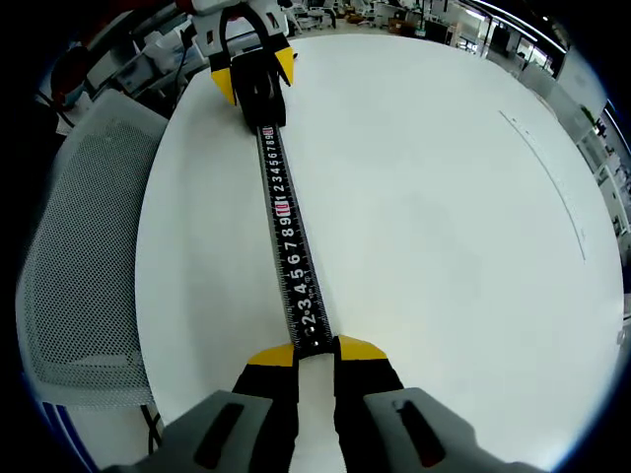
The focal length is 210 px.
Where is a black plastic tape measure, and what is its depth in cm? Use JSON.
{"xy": [308, 322], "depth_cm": 11.8}
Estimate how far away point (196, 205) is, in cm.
17.4
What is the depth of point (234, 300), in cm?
14.1
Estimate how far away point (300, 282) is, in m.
0.129
